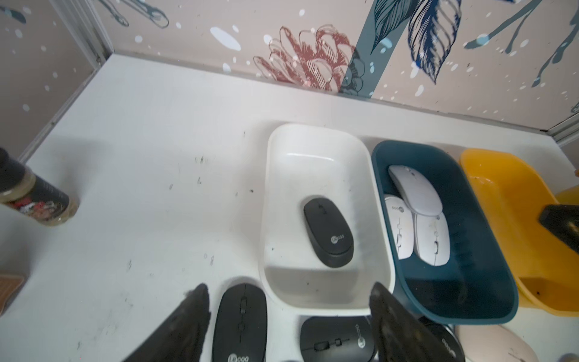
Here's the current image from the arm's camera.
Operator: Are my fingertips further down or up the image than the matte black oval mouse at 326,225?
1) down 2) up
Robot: 1)
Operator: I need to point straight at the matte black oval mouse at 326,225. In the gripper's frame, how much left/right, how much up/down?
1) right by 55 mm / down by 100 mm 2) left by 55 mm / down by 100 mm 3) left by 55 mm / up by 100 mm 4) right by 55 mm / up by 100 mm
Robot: 1)
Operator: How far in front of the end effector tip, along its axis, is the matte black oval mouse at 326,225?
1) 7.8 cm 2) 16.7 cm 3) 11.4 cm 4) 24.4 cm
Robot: 2)
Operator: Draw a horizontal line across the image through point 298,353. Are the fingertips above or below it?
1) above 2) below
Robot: 1)
